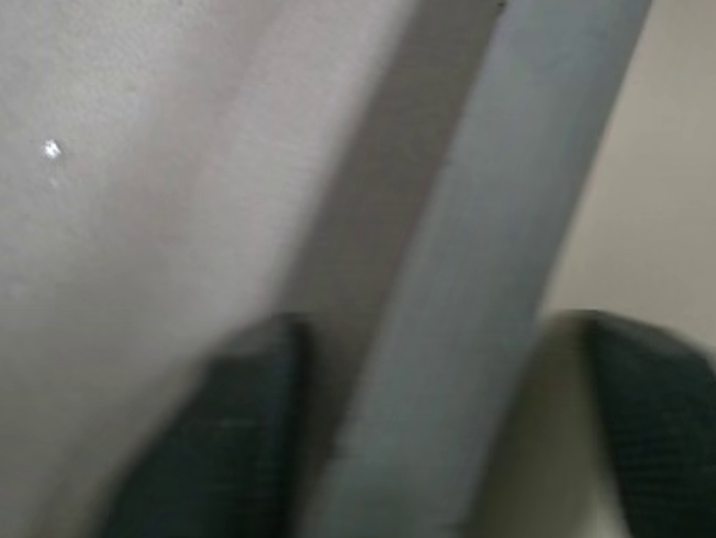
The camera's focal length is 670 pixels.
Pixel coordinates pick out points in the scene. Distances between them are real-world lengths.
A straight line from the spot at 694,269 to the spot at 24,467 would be 10.7 centimetres long.
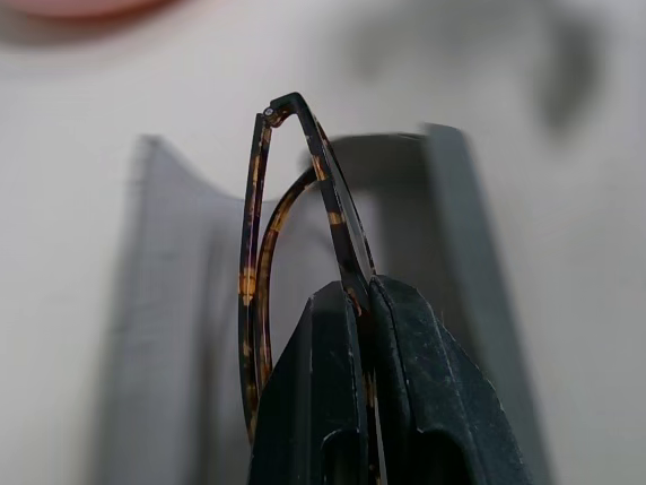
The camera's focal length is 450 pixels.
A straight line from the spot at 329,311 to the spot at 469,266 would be 8.2 centimetres long.
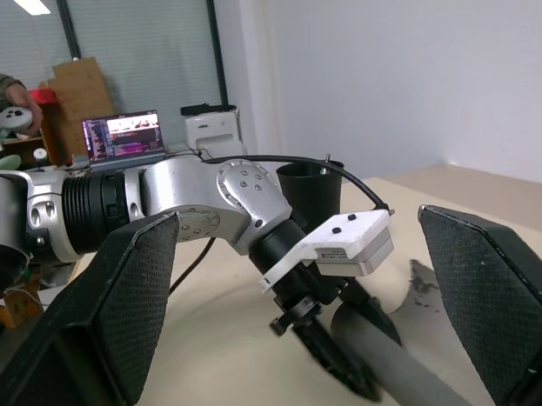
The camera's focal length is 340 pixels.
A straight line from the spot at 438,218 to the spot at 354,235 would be 12.2 centimetres long.
